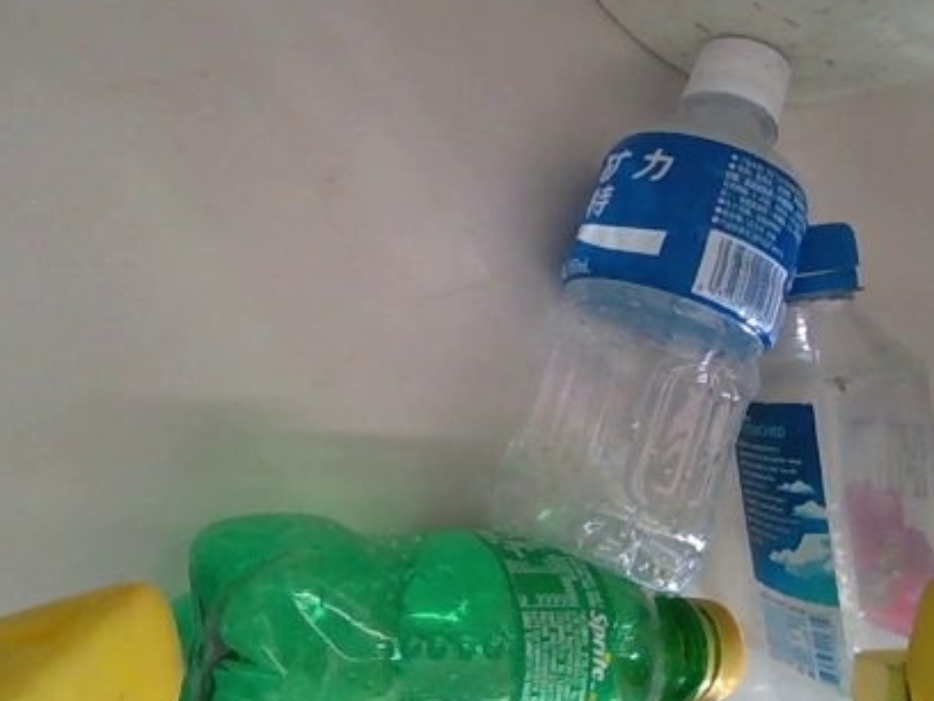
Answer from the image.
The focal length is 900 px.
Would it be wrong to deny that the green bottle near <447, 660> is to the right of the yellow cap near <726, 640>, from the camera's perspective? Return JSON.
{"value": "no"}
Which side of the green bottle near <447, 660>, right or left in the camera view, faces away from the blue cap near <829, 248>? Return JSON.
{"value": "left"}
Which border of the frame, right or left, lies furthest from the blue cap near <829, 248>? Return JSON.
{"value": "left"}
